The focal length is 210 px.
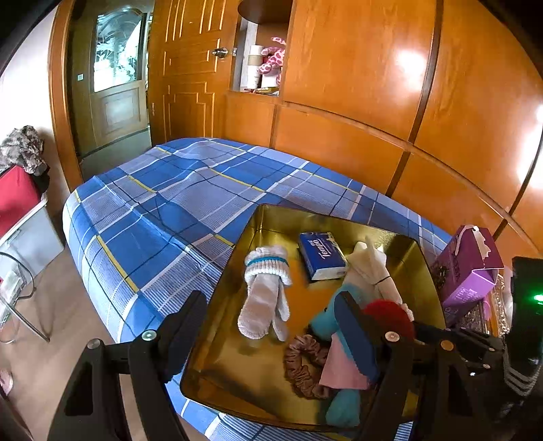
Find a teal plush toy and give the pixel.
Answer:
[339, 407]

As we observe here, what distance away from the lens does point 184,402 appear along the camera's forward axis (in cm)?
15.9

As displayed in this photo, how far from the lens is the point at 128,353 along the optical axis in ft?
0.18

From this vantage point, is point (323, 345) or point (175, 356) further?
point (323, 345)

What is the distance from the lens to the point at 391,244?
1.018 ft

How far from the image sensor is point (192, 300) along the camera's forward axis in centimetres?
9.6

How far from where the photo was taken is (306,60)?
40.6 cm

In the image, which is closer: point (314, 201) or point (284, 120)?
point (314, 201)

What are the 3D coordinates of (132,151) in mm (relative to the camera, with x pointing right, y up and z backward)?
(-1944, 1211, -2319)

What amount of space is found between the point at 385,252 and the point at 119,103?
357.5 cm

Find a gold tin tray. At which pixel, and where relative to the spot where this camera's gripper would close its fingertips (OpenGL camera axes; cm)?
(272, 217), offset (0.4, 6.5, -19.7)

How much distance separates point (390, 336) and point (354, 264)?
0.697ft

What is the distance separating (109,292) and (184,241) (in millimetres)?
145

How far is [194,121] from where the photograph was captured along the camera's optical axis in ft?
3.91

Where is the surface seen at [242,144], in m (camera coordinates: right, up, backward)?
(-0.091, 0.306, -0.638)

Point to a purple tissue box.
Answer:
(468,271)

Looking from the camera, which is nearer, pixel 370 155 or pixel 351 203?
pixel 351 203

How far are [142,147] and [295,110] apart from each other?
2.85m

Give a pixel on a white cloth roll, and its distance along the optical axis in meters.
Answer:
[373, 268], 0.246 meters

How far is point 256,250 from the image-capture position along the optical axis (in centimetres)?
25.1

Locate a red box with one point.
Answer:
(17, 197)

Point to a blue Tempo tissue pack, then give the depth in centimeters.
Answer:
[321,254], 27.4 centimeters

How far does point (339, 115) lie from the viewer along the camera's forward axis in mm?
463
